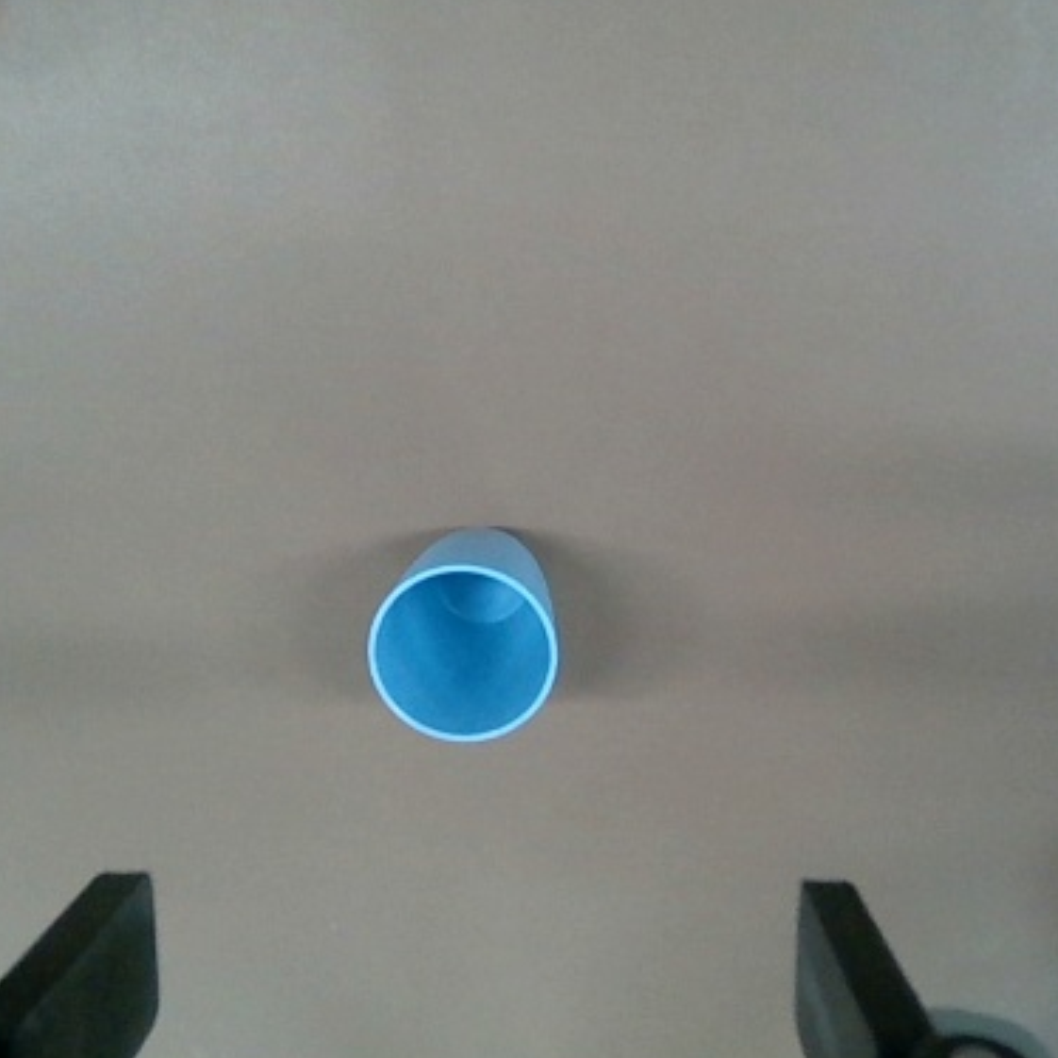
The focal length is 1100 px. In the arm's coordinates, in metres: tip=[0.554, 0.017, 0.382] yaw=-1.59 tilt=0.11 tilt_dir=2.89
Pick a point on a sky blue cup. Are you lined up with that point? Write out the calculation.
Sky blue cup: pixel (465, 643)
Spot straight below the gripper: (547, 457)
Error right in the picture ≈ -0.040 m
Error up in the picture ≈ -0.086 m
Picture right, in the arm's axes = (cos(yaw), sin(yaw)) = (cos(-1.59), sin(-1.59)) = (-0.019, -1.000)
Picture up, in the arm's axes = (-sin(yaw), cos(yaw)) = (1.000, -0.019)
Move = error right × picture right + error up × picture up = -0.040 × (-0.019, -1.000) + (-0.086) × (1.000, -0.019) = (-0.085, 0.042) m
Goal = tip + move = (0.554, 0.017) + (-0.085, 0.042) = (0.469, 0.059) m
Length of the move = √((-0.085)² + 0.042²) = 0.095 m
Lined up (within 0.02 m)? 0.095 ≥ 0.02, so no
